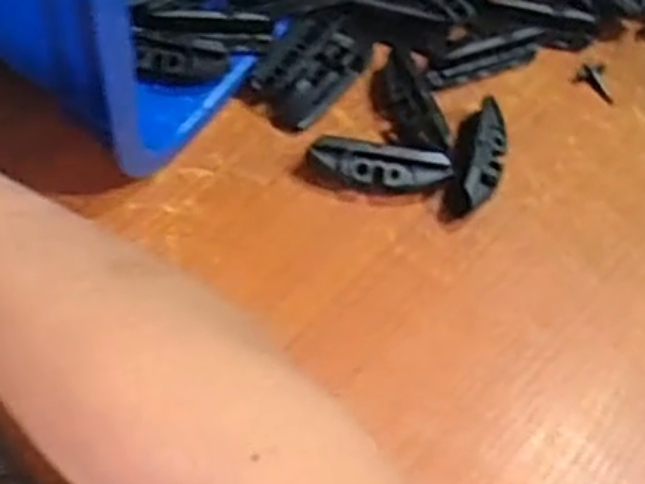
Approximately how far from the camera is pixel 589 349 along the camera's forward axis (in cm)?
42.1

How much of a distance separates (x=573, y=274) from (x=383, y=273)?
9.3 cm

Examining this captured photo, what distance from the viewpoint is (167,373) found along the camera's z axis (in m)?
0.229

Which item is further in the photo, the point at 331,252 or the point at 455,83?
the point at 455,83

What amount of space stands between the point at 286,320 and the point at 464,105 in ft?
0.541

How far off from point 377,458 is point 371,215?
0.736ft

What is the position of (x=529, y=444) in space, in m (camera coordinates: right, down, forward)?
(0.087, 0.085, 0.392)

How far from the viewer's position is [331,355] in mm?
398

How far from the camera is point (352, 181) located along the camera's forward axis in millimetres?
446

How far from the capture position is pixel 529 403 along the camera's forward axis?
40.3cm

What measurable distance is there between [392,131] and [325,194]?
54 mm

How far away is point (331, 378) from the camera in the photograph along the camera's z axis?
0.393 metres

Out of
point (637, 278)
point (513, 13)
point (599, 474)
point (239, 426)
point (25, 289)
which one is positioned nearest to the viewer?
point (239, 426)

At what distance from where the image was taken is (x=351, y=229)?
0.434 m

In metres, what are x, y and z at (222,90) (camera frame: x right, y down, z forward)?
(-0.052, -0.079, 0.454)

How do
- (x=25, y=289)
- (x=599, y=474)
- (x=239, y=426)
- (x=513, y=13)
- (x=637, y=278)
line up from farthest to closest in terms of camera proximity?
(x=513, y=13) → (x=637, y=278) → (x=599, y=474) → (x=25, y=289) → (x=239, y=426)

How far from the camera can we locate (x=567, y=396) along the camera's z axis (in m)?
0.407

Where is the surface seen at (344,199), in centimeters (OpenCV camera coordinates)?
(1.1, -2.1, 44.3)

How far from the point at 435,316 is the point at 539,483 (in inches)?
3.26

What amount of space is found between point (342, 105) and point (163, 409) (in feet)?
0.907

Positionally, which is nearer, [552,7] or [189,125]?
[189,125]

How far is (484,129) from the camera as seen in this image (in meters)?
0.448
